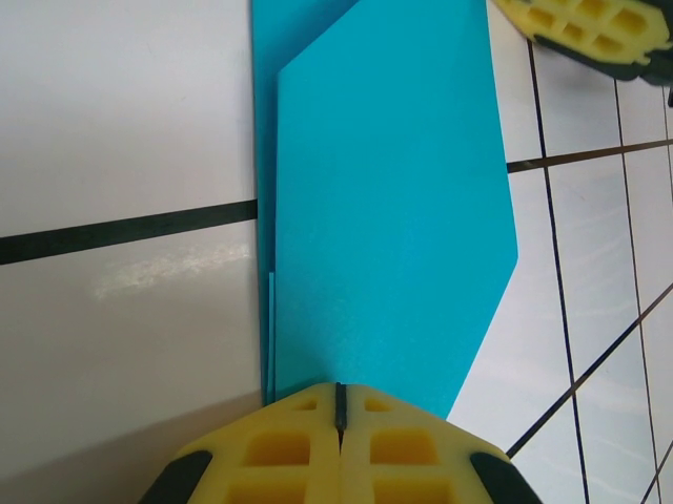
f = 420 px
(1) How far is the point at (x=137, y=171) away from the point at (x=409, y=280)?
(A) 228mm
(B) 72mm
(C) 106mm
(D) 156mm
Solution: B
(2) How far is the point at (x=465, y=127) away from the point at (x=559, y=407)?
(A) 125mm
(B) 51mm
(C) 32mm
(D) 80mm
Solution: A
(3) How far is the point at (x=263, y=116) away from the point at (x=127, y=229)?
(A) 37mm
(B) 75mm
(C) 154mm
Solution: A
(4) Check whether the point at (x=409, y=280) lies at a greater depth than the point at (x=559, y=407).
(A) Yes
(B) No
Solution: B
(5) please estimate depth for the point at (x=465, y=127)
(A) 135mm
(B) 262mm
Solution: A
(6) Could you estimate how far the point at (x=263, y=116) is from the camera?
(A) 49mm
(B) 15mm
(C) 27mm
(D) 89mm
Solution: D
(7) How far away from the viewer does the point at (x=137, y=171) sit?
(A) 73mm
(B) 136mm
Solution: A
